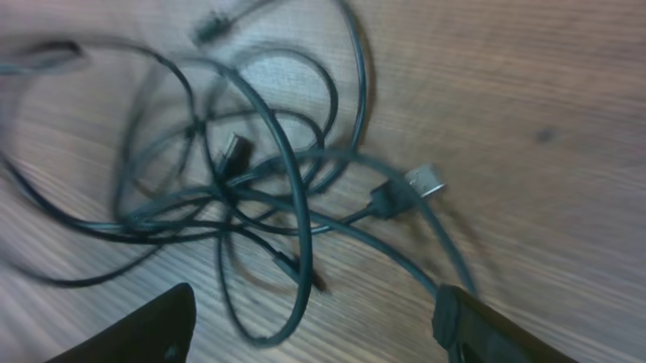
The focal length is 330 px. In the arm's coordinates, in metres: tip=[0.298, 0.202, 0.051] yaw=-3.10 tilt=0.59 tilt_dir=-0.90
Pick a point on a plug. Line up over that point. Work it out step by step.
Plug: at (391, 203)
Going straight down, the gripper lands at: (368, 261)
Offset right in the image ≈ 0.011 m
Offset up in the image ≈ 0.027 m
Image right, in the arm's axes = (cos(yaw), sin(yaw)) = (cos(-3.10), sin(-3.10)) = (-0.999, -0.042)
Image up, in the arm's axes = (-sin(yaw), cos(yaw)) = (0.042, -0.999)
Move = offset right × image right + offset up × image up = 0.011 × (-0.999, -0.042) + 0.027 × (0.042, -0.999) = (-0.010, -0.027) m
Target = tip + move = (0.298, 0.202) + (-0.010, -0.027) = (0.288, 0.175) m
Length of the move = √((-0.010)² + (-0.027)²) = 0.029 m
Lined up before the move (within 0.02 m)? 0.029 ≥ 0.02, so no
